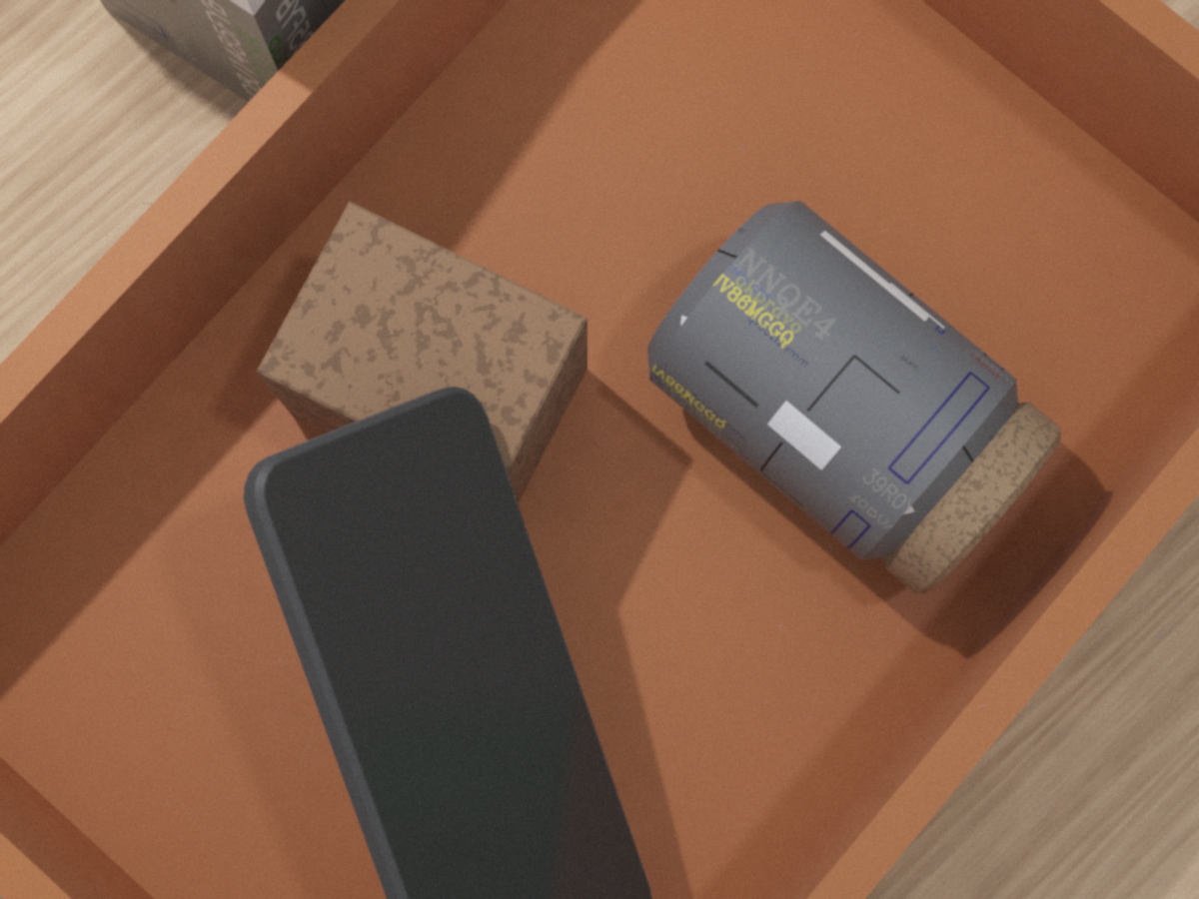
| which farther point (539,95) vs the box at (425,339) | Point (539,95) |
| camera range to the jar at (849,395) | 50.9 centimetres |
| point (298,785) camera range | 55.5 centimetres |
